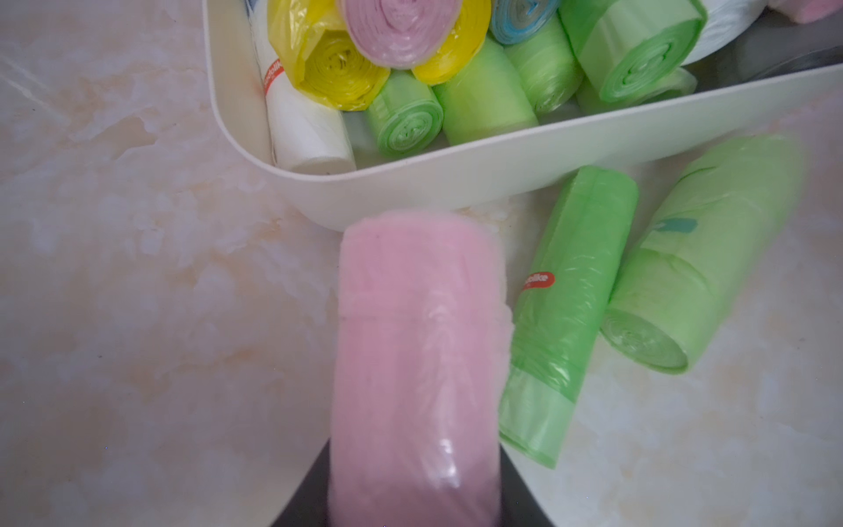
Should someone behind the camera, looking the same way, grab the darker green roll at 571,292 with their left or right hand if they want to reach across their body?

left

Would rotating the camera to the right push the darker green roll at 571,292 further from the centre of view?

no

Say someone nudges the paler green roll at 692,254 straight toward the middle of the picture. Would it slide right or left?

left

